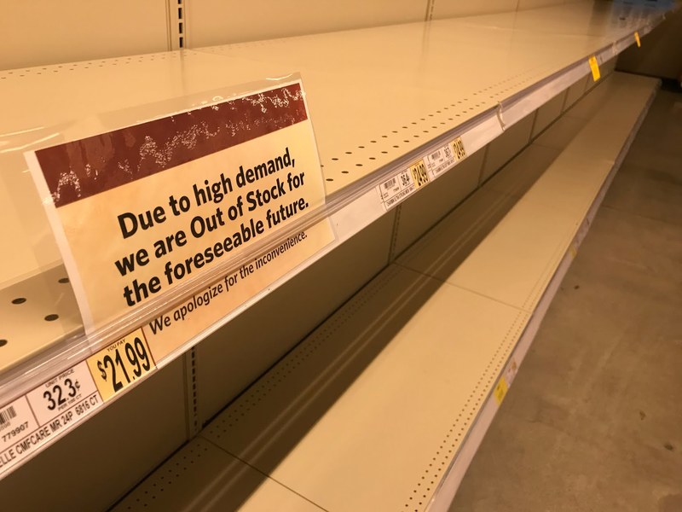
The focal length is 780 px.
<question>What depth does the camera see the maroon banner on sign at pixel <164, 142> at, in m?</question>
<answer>~0.429 m</answer>
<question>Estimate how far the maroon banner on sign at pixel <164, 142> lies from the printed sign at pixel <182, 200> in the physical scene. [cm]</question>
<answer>~3.4 cm</answer>
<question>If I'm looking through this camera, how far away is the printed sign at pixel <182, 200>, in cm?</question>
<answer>~44.0 cm</answer>
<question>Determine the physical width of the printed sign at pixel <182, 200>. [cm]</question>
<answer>~15.2 cm</answer>
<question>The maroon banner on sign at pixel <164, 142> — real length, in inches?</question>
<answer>~5.7 in</answer>
